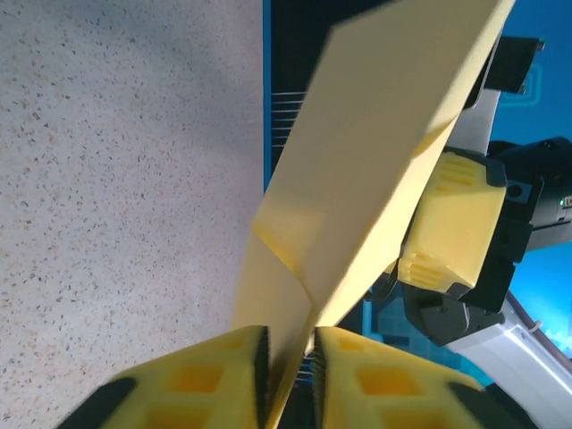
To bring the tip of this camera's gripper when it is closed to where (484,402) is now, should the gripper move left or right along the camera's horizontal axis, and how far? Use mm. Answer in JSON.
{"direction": "right", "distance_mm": 32}

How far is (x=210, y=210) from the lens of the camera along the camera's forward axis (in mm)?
444

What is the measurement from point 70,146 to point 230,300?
34.6 cm

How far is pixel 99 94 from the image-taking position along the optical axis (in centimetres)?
25.0

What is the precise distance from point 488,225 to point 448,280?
0.077 feet

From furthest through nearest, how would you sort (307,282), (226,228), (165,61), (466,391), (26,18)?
(226,228)
(165,61)
(26,18)
(307,282)
(466,391)

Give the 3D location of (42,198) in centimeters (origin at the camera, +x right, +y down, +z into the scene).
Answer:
(-14.7, -0.9, 20.7)

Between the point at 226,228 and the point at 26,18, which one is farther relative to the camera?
the point at 226,228

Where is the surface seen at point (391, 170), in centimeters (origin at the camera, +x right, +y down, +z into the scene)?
(2.6, -1.1, 8.7)

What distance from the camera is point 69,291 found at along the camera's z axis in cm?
22.8

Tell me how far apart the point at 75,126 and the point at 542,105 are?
0.721m

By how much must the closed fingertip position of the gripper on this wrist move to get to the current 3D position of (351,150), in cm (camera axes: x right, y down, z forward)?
(1.7, -5.2, 0.6)

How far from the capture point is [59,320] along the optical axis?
222 millimetres

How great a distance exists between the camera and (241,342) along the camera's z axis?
78mm

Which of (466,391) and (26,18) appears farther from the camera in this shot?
(26,18)

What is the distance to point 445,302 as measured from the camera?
255 millimetres

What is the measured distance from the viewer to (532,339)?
296 mm

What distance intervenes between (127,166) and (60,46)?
0.313 ft

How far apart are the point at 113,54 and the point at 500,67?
0.259 metres

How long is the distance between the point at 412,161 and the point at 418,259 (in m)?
0.043

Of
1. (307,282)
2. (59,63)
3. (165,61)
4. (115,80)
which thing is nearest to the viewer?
(307,282)

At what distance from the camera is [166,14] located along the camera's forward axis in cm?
33.3

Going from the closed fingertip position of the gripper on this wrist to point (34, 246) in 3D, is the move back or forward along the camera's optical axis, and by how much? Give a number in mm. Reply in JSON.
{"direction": "forward", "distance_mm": 110}

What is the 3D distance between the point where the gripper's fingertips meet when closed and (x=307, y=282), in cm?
1.7

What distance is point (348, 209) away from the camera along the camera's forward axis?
9.5cm

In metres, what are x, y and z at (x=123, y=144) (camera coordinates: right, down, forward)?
(-0.130, -0.056, 0.278)

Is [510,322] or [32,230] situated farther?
[510,322]
